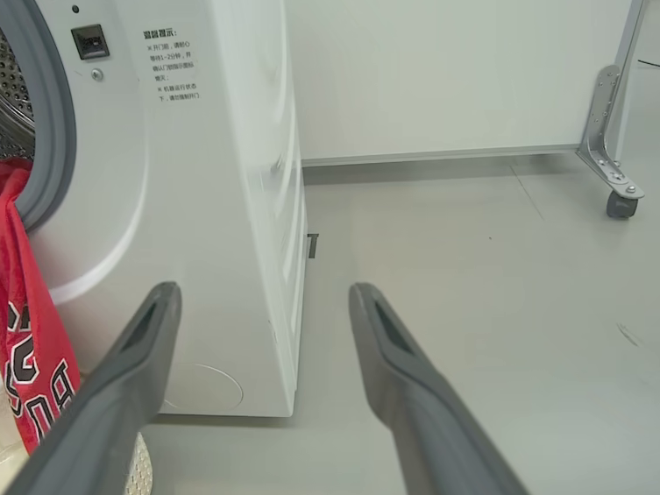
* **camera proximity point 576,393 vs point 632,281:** Point 576,393
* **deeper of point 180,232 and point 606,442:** Point 606,442
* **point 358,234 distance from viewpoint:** 88.3 cm
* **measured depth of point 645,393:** 59.8 cm
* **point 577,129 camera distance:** 97.2 cm
